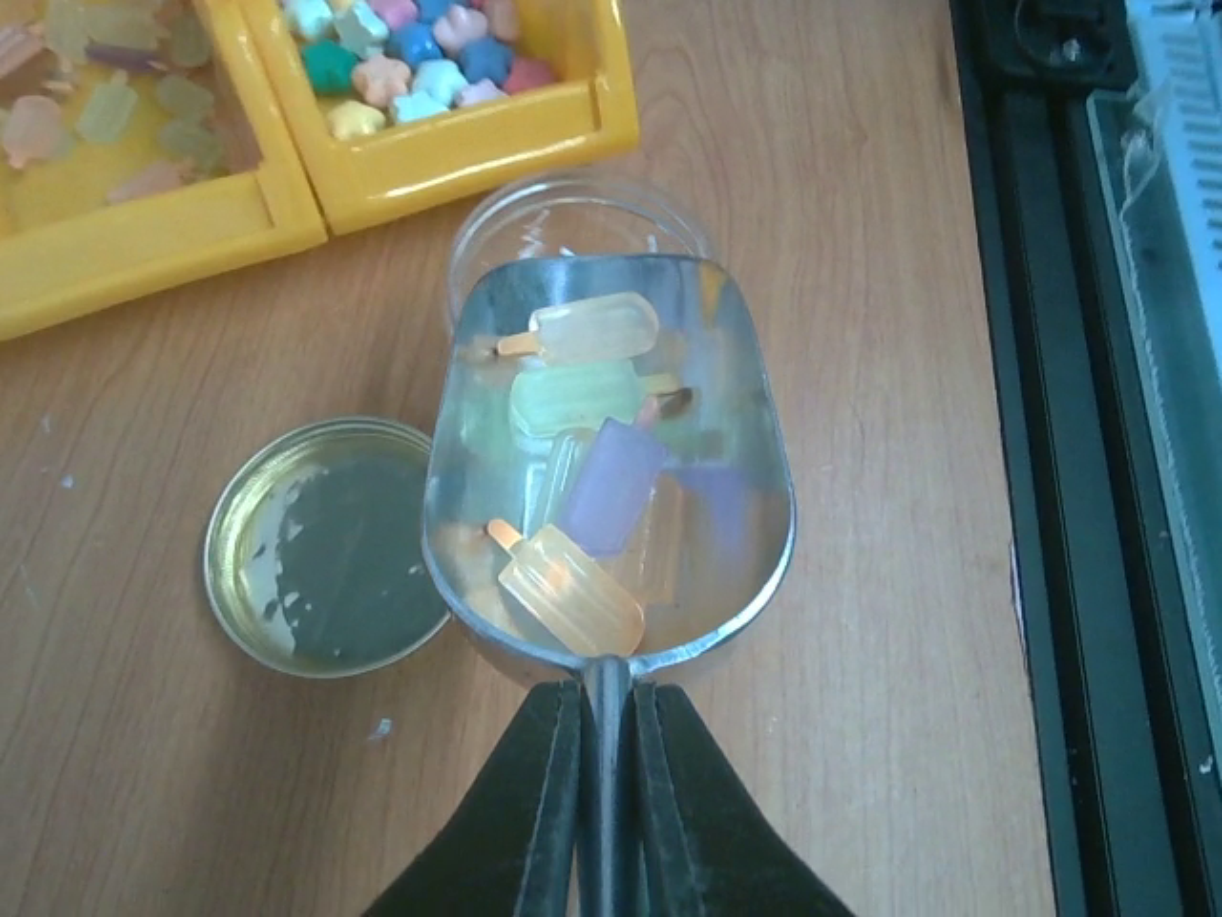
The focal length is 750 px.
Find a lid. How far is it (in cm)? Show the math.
Location: (316, 577)
Edges: (307, 426), (335, 677)
Apparent span = √((335 − 307)² + (677 − 426)²) = 253 px
True span ≈ 8.5 cm
Distance from the camera = focal length × true span / apparent span = 750 × 8.5 / 253 = 25.2 cm
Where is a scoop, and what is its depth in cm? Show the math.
Location: (669, 558)
Edges: (438, 585), (778, 585)
Apparent span = 778 − 438 = 340 px
True span ≈ 4.8 cm
Distance from the camera = focal length × true span / apparent span = 750 × 4.8 / 340 = 10.6 cm
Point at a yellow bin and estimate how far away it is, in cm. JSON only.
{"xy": [79, 256], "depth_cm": 23.5}
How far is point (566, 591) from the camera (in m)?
0.11
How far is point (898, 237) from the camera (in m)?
0.31
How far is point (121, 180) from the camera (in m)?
0.29
